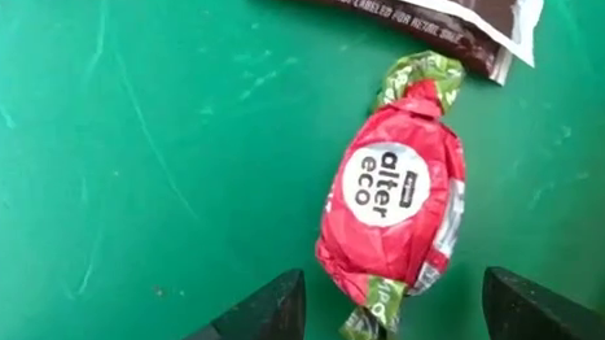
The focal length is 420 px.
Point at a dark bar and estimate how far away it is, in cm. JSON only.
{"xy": [419, 11], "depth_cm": 10.5}
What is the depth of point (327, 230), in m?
0.099
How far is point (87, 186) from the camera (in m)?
0.107
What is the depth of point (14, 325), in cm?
10.7
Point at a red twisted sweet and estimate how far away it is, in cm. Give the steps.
Location: (391, 204)
Edges: (333, 182), (460, 220)
Span in pixels = sqrt((460 - 333)**2 + (220 - 182)**2) = 133 px
Physical span ~ 3.1 cm
Distance = focal length * physical span / span in pixels = 420 * 3.1 / 133 = 9.8 cm
